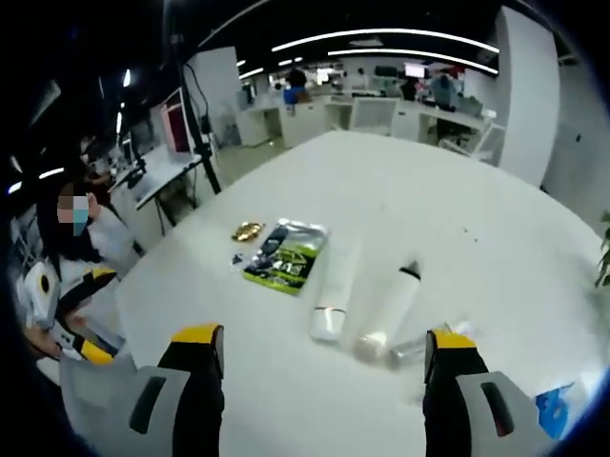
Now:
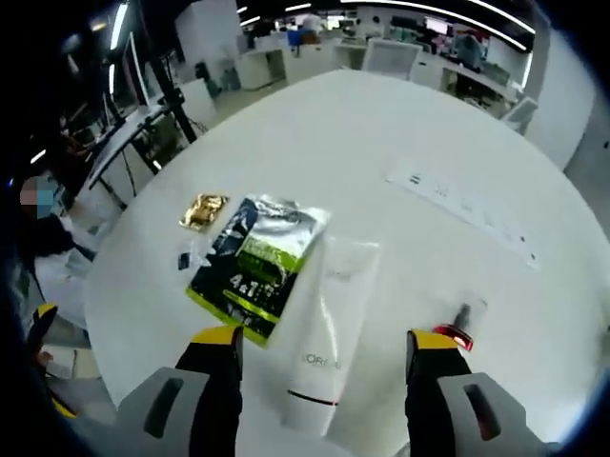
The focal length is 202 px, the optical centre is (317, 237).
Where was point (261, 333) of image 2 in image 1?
[296, 287]
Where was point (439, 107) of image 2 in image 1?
[408, 154]
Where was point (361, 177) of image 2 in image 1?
[349, 209]
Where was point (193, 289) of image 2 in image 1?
[247, 272]
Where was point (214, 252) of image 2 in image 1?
[261, 252]
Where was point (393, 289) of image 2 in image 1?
[370, 261]
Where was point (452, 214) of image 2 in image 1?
[407, 223]
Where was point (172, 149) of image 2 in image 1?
[182, 198]
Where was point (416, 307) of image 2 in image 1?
[385, 269]
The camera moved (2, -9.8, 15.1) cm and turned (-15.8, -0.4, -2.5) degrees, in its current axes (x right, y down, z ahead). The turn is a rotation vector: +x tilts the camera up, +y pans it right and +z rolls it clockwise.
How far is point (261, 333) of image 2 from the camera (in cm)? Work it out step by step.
Same point in image 1: (296, 287)
Lens distortion: too large to triangulate
Estimated depth ≈ 16.9 cm
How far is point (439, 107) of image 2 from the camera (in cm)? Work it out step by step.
Same point in image 1: (408, 154)
Lens distortion: too large to triangulate
Estimated depth ≈ 40.2 cm
